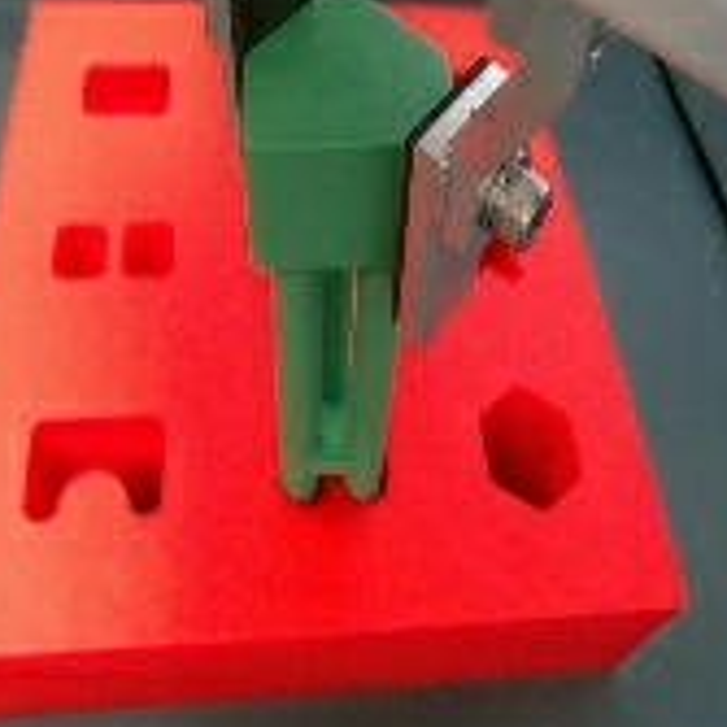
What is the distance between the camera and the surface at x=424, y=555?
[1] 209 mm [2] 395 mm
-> [1] 209 mm
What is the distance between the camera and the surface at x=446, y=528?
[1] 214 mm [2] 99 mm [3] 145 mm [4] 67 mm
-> [1] 214 mm
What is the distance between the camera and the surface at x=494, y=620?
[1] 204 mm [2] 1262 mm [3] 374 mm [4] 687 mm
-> [1] 204 mm
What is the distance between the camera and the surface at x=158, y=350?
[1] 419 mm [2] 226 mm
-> [2] 226 mm
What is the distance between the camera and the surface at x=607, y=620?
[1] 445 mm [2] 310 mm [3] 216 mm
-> [3] 216 mm
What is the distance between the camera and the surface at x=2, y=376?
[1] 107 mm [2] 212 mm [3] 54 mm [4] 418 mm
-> [2] 212 mm
